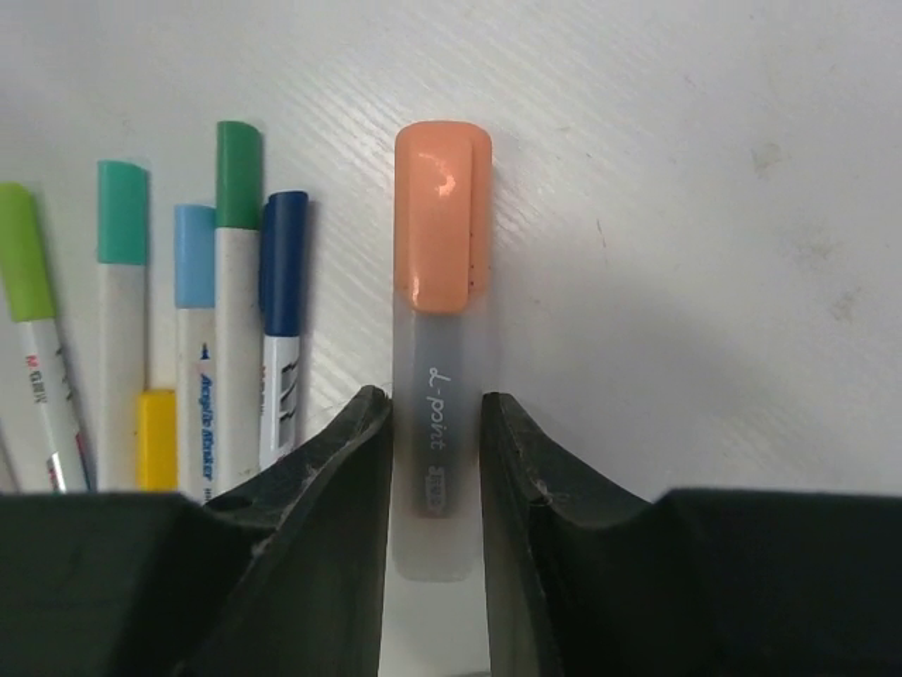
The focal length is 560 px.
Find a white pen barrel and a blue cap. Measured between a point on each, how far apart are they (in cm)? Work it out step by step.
White pen barrel: at (240, 327), depth ≈ 16.7 cm
Blue cap: at (195, 219), depth ≈ 16.1 cm
Offset in the image plane ≈ 3.4 cm
Depth offset = 16.7 - 16.1 = 0.6 cm
Straight-line distance = √(offset in the image plane² + depth offset²) = √(3.4² + 0.6²) = 3.5 cm
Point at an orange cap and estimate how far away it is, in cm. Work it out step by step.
Pixel: (443, 158)
Edges: (443, 122), (443, 313)
Apparent size = 313 - 122 = 191 px
True size ≈ 4.5 cm
Depth = focal length × true size / apparent size = 560 × 4.5 / 191 = 13.2 cm
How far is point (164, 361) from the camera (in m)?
0.172
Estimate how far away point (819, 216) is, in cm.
15.1
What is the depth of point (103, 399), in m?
0.168
